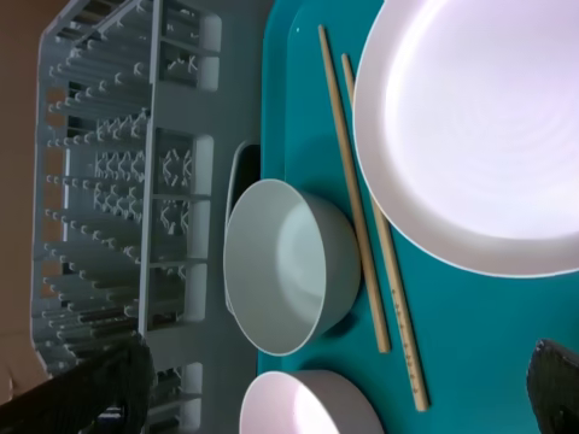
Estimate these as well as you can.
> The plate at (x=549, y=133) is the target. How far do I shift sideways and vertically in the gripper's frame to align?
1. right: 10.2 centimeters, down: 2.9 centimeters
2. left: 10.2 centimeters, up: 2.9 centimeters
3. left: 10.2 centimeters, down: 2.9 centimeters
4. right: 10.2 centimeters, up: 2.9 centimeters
4.
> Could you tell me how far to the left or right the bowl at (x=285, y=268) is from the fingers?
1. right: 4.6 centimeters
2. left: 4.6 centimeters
2.
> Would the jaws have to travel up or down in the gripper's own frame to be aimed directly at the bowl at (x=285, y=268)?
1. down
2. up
1.
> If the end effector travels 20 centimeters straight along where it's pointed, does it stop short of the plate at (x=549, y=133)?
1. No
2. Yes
1.
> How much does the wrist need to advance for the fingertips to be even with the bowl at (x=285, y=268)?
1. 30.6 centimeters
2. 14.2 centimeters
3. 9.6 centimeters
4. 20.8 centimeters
4.
